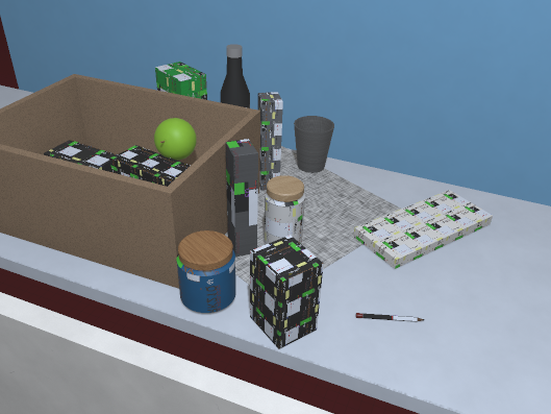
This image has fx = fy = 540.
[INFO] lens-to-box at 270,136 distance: 0.99 m.
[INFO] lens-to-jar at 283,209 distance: 0.84 m.
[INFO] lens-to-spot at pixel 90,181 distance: 0.77 m.
